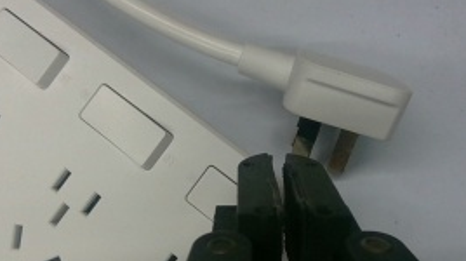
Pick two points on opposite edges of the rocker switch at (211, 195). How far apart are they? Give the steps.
True size ≈ 1.4 cm
Opposite edges: (199, 212), (227, 176)
Size in pixels = √((227 − 199)² + (212 − 176)²) = 46 px
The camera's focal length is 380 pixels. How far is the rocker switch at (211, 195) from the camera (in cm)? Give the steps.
Depth = focal length × true size / size in pixels = 380 × 1.4 / 46 = 11.6 cm
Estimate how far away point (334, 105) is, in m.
0.109
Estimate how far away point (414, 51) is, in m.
0.142
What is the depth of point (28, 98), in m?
0.123
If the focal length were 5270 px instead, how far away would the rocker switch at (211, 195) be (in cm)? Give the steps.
Depth = focal length × true size / size in pixels = 5270 × 1.4 / 46 = 160.4 cm
